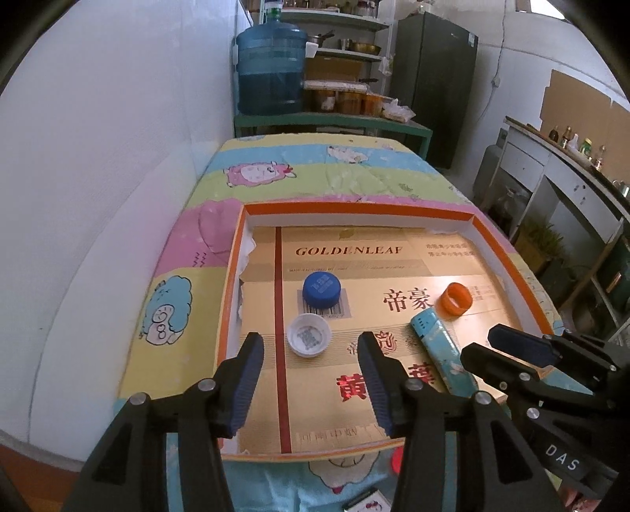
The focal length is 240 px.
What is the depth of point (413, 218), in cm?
27.0
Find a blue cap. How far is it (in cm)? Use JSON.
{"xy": [322, 288], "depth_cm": 18.4}
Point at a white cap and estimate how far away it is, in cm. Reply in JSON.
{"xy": [309, 334], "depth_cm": 16.7}
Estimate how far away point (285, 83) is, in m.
0.685
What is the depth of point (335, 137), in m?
0.559
